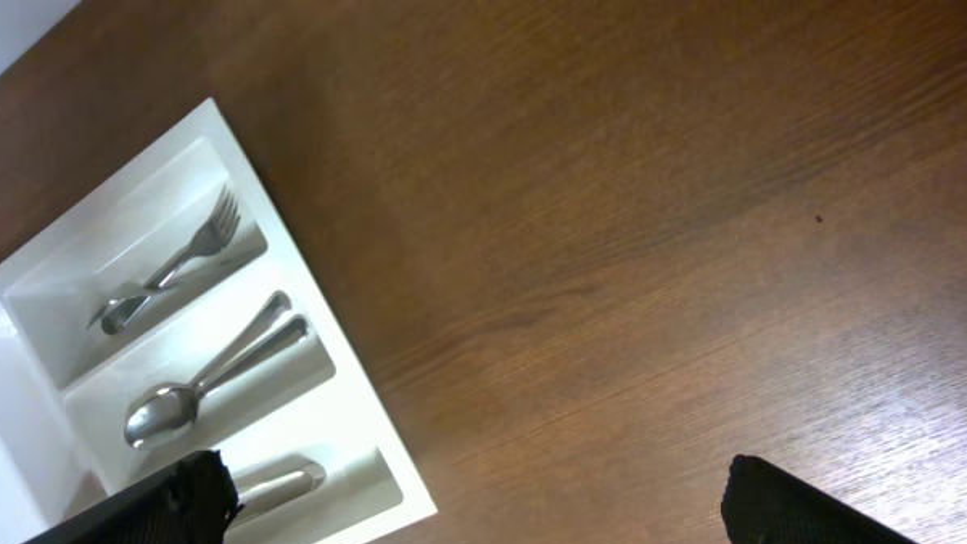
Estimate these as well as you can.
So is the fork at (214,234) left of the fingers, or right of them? left
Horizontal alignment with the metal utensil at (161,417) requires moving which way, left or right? left
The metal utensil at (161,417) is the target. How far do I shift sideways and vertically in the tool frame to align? left: 10.5 inches / down: 8.3 inches
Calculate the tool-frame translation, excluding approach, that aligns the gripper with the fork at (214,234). left: 8.4 inches / down: 2.6 inches
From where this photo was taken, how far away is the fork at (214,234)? approximately 16.8 inches
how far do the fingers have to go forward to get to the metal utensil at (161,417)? approximately 11.1 inches
